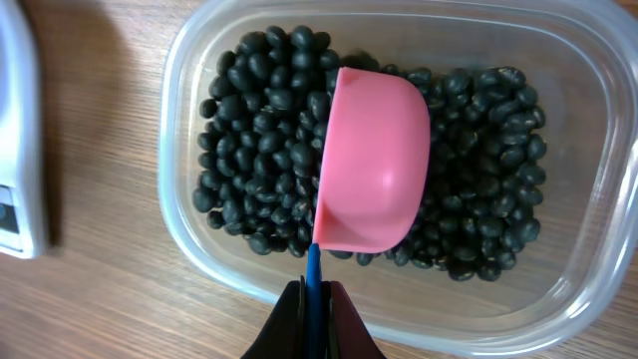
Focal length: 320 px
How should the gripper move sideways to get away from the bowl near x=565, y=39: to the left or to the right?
left
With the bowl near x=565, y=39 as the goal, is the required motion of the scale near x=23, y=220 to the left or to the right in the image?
right
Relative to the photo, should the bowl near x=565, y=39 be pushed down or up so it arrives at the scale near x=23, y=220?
down
